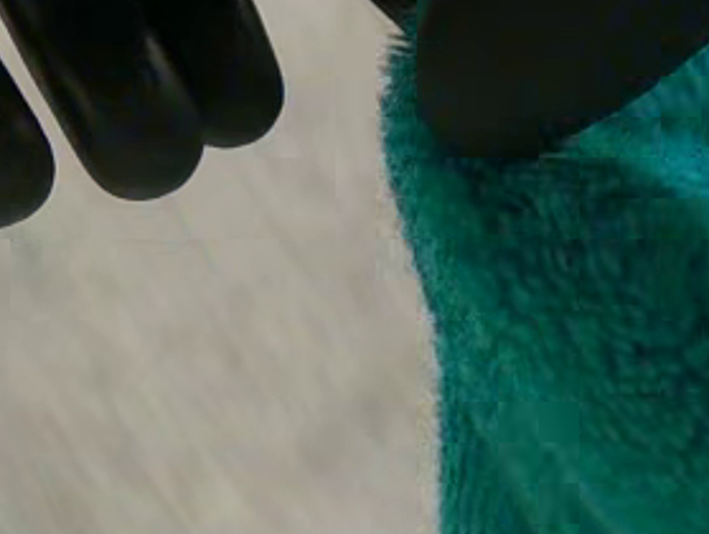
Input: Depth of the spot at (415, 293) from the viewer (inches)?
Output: 34.1 in
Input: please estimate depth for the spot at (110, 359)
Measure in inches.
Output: 27.7 in
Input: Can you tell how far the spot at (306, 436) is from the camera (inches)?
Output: 30.6 in
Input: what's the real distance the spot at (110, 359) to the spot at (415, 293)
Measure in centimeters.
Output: 28.1 cm
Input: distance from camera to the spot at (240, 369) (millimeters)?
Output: 758 mm
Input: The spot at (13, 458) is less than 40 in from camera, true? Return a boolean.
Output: true
